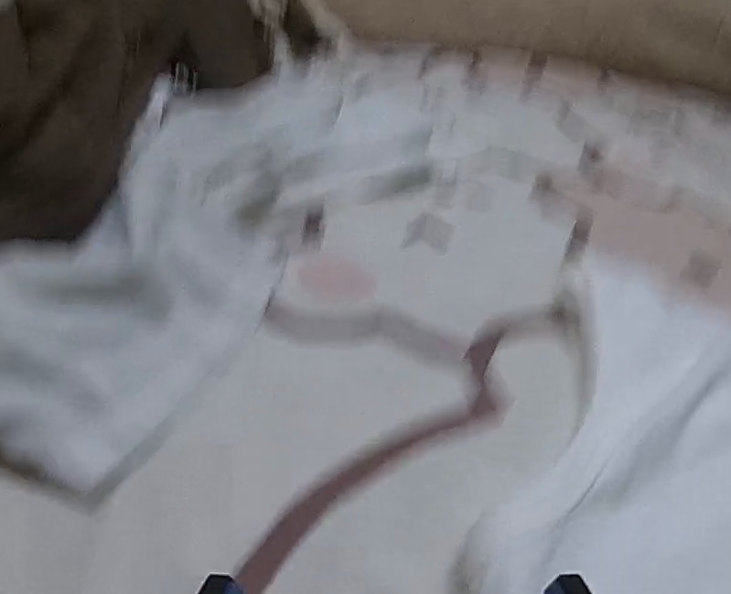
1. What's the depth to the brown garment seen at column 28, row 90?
About 0.310 metres
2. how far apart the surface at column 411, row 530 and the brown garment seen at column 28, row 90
About 0.355 metres
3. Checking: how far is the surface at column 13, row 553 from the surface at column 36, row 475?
About 0.036 metres
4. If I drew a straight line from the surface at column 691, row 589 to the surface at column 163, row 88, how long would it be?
About 0.435 metres
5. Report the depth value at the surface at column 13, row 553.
About 0.155 metres
